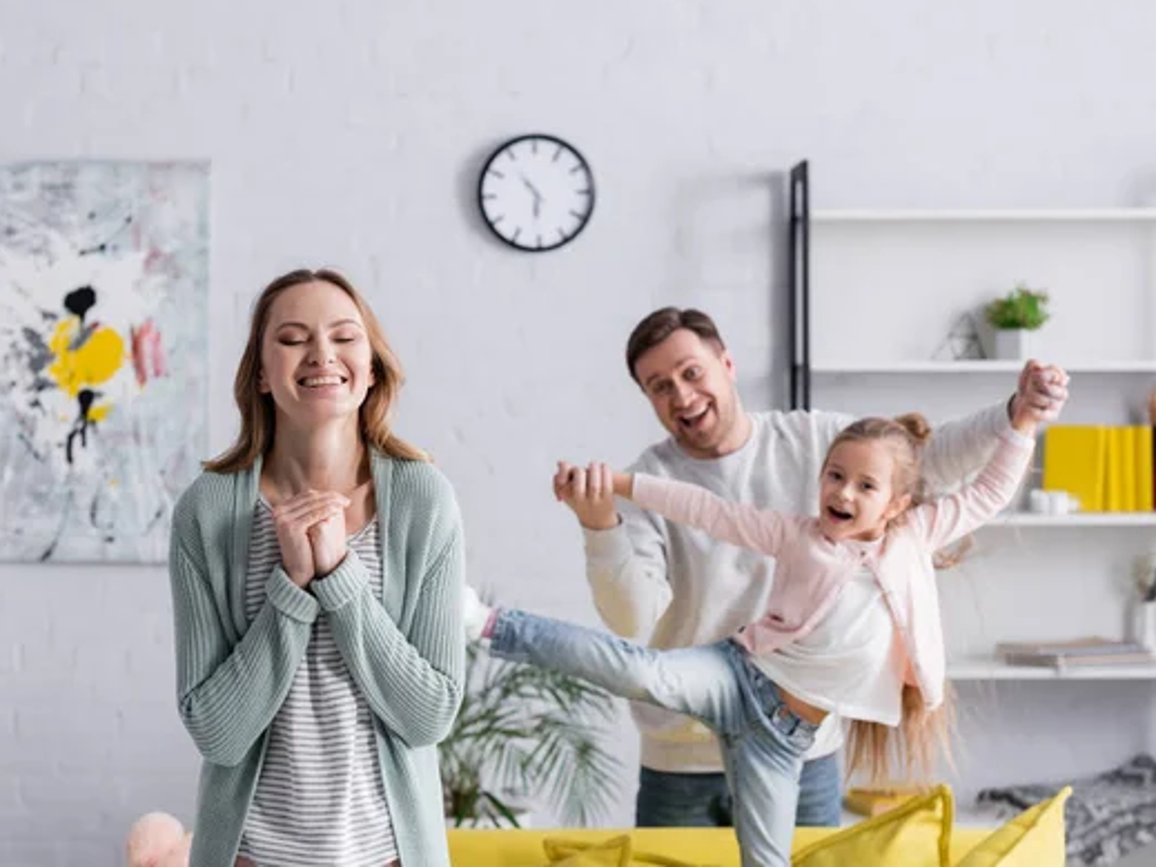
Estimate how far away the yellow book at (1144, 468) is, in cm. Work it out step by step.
Opposite edges: (1143, 424), (1144, 511)
Actual size ≈ 20.6 cm
Size in the image = √((1144 - 1143)² + (511 - 424)²) = 87 px
Focal length ≈ 1660 px
Distance = focal length · actual size / size in the image = 1660 · 20.6 / 87 = 393.1 cm
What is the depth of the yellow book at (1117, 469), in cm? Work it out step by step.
Opposite edges: (1114, 425), (1119, 512)
Actual size ≈ 20.3 cm
Size in the image = √((1119 - 1114)² + (512 - 425)²) = 87 px
Distance = focal length · actual size / size in the image = 1660 · 20.3 / 87 = 387.3 cm
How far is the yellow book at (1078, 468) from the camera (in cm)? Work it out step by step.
Opposite edges: (1084, 424), (1084, 511)
Actual size ≈ 20.3 cm
Size in the image = 511 - 424 = 87 px
Distance = focal length · actual size / size in the image = 1660 · 20.3 / 87 = 387.3 cm
